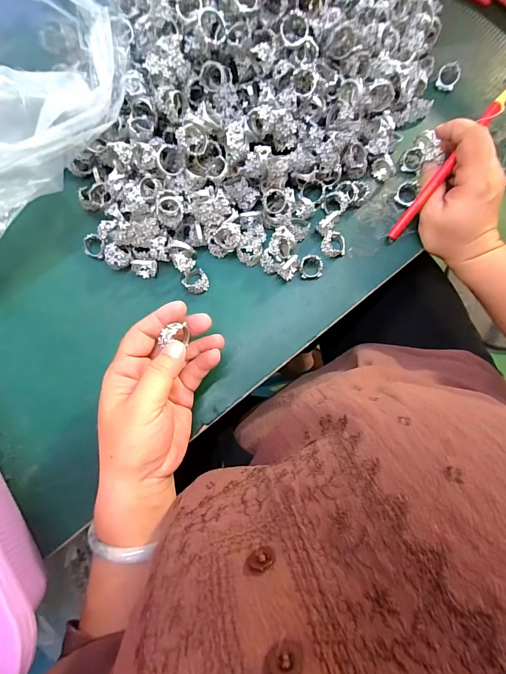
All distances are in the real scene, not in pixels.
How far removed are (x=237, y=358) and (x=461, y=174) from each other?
0.249 metres

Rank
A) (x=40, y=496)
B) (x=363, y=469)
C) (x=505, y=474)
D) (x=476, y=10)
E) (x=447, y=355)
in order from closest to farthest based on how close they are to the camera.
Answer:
1. (x=505, y=474)
2. (x=363, y=469)
3. (x=40, y=496)
4. (x=447, y=355)
5. (x=476, y=10)

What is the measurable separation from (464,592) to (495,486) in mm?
38

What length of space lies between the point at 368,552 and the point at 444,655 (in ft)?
0.112

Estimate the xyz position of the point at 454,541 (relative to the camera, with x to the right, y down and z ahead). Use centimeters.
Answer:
(7.2, 7.3, 11.8)

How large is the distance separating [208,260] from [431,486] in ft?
0.846

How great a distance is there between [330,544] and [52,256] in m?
0.333

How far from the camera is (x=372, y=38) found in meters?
0.301

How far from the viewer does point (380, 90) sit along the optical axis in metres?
0.306

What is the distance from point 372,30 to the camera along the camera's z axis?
29.9cm

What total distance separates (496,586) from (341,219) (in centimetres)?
29.6

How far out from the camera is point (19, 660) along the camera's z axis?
183 millimetres

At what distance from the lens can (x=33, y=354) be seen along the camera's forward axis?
30.4 cm

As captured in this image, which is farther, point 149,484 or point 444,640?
point 149,484

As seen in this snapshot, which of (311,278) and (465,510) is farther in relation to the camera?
(311,278)

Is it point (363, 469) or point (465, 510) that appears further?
point (363, 469)

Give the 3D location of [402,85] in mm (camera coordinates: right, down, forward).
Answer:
(146, -245, 321)

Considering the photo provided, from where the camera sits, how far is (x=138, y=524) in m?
0.231

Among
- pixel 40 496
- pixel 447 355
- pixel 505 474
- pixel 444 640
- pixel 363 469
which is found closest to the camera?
pixel 444 640

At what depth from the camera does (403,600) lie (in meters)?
0.117

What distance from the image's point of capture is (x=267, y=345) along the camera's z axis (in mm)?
306

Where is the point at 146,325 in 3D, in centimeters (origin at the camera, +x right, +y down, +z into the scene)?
(-8.0, -0.8, 24.6)

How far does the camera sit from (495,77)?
36.4cm
